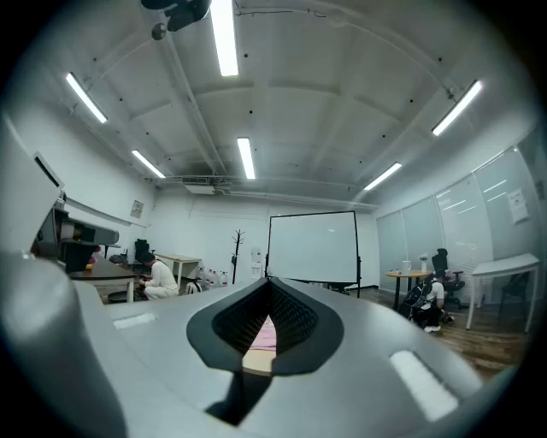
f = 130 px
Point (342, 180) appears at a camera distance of 4.160 m.
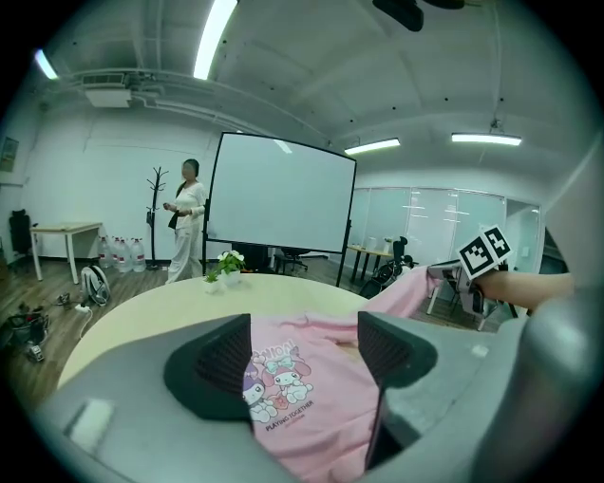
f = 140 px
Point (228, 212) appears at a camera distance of 1.041 m.
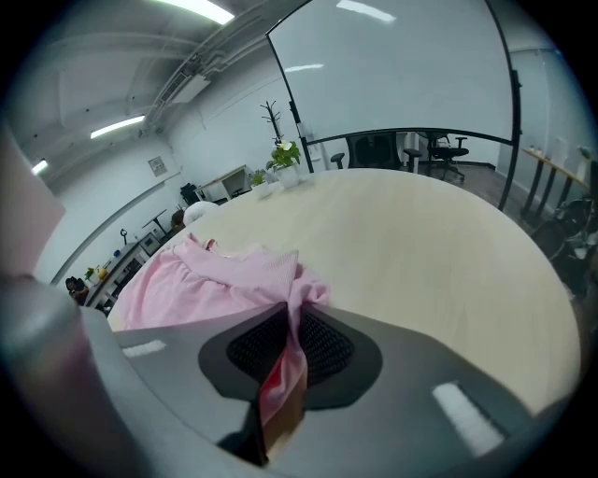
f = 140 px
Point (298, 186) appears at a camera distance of 0.445 m.
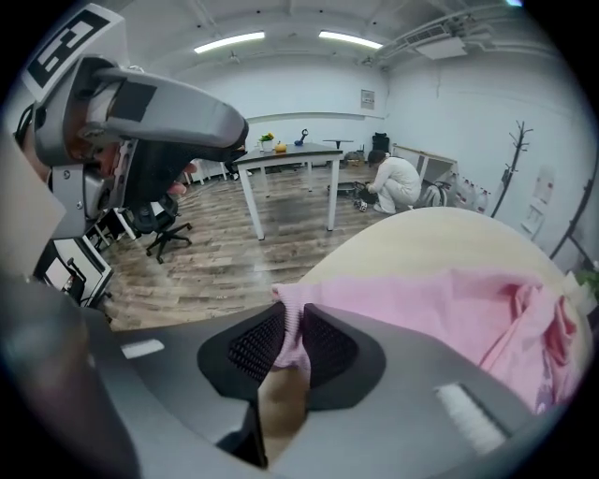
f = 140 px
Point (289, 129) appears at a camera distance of 3.342 m.
